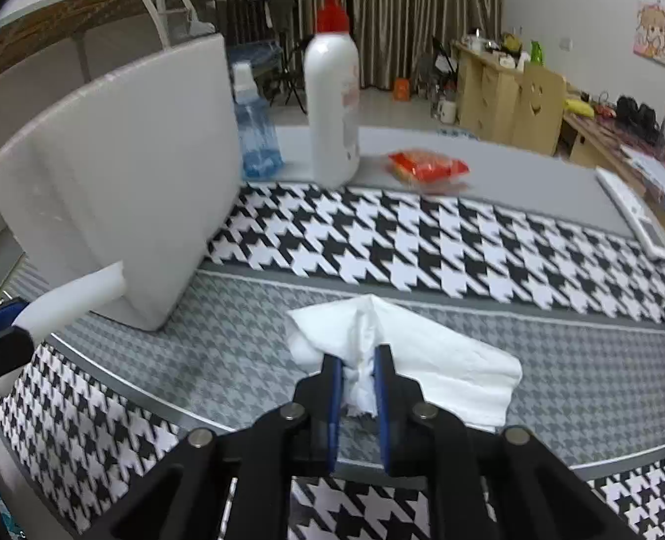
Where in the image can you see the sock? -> I can't tell, because I don't see any sock.
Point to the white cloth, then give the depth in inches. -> column 426, row 354, 5 in
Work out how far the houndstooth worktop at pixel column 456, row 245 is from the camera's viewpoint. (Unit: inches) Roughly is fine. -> ~9 in
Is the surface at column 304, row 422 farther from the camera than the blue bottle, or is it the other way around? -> the blue bottle
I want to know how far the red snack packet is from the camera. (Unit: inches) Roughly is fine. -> ~10 in
